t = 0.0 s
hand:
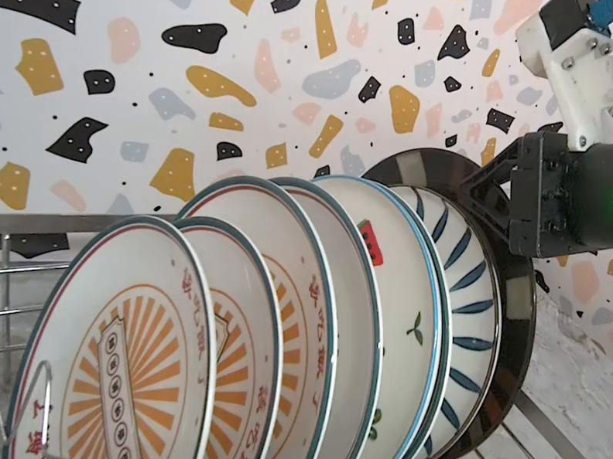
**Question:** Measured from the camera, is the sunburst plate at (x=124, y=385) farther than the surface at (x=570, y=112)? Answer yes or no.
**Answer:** yes

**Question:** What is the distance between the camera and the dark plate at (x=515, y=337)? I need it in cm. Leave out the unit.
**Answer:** 32.2

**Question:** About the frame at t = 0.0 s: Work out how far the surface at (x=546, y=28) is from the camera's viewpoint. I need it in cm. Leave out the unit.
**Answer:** 28.1

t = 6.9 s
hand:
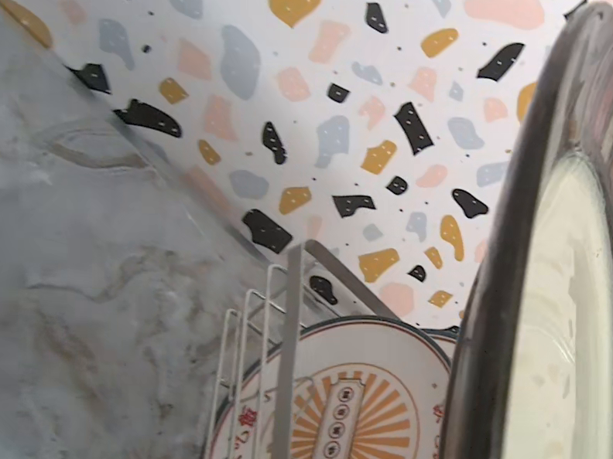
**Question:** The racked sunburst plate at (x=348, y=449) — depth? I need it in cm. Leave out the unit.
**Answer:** 35.5

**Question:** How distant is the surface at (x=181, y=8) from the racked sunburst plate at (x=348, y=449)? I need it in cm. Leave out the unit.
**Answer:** 35.6

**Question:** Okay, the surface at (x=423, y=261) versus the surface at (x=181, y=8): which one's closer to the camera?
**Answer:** surface at (x=181, y=8)

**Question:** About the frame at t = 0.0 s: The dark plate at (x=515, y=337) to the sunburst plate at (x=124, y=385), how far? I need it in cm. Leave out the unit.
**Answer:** 22.9

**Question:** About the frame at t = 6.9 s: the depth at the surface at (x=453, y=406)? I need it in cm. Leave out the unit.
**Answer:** 7.2

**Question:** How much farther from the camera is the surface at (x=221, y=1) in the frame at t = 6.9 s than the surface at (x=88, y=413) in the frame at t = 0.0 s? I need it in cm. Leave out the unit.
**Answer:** 13.5

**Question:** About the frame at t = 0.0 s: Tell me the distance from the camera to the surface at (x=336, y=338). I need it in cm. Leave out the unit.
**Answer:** 25.6

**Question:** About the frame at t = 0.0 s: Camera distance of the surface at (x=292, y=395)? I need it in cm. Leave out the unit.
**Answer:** 27.1

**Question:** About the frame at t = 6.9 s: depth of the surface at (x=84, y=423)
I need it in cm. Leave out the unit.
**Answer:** 35.3

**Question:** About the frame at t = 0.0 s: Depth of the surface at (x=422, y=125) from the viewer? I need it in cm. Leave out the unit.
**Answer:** 63.8

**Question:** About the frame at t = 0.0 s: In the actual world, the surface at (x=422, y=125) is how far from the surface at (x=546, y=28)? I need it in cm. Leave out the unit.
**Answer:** 35.7

